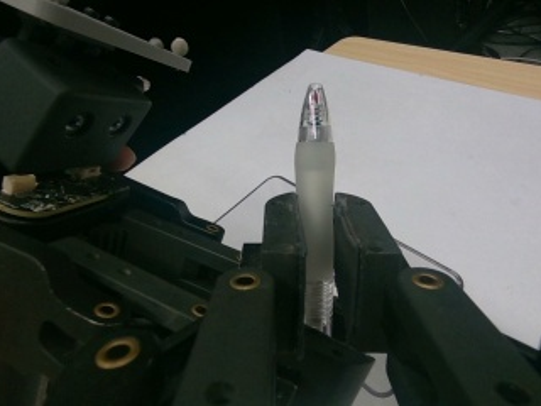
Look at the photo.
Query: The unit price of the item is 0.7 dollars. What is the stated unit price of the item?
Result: The stated unit price is 0.7 dollars.
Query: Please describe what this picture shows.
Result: The picture shows a dark robotic gripper holding a translucent pen upright in front of a white surface with a light wooden edge behind it.
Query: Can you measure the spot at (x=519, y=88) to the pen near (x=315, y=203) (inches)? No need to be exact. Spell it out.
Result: seventeen inches
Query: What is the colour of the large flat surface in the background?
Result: The large flat surface is white.
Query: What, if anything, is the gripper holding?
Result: A translucent pen.
